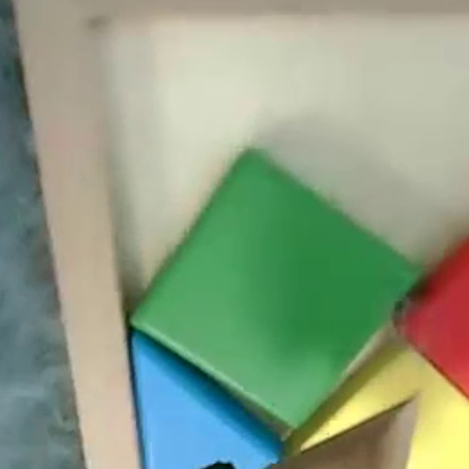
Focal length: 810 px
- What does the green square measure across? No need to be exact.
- 0.03 meters wide.
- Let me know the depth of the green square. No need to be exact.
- Approximately 0.13 meters.
